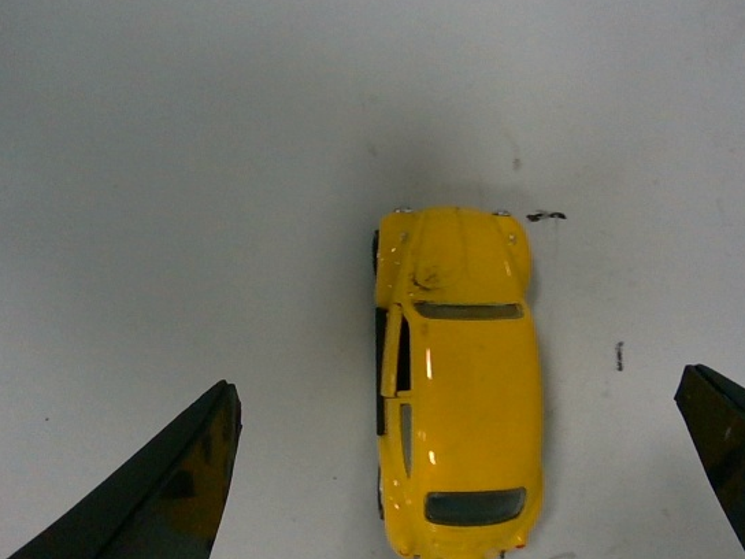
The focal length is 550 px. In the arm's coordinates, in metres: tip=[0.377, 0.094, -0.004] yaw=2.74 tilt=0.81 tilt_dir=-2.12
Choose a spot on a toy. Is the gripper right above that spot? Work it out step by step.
Toy: at (460, 417)
Going straight down, the gripper lands at: (397, 392)
Gap right in the picture: about 0.014 m
Gap up in the picture: about -0.006 m
Picture right, in the arm's axes = (cos(yaw), sin(yaw)) = (cos(2.74), sin(2.74)) = (-0.920, 0.391)
Picture up, in the arm's axes = (-sin(yaw), cos(yaw)) = (-0.391, -0.920)
Move = gap right * picture right + gap up * picture up = 0.014 * (-0.920, 0.391) + (-0.006) * (-0.391, -0.920) = (-0.011, 0.011) m
New position = tip + move = (0.377, 0.094) + (-0.011, 0.011) = (0.366, 0.105) m
Length of the move = sqrt((-0.011)^2 + 0.011^2) = 0.016 m
Lined up (within 0.02 m)? 0.016 < 0.02, so yes
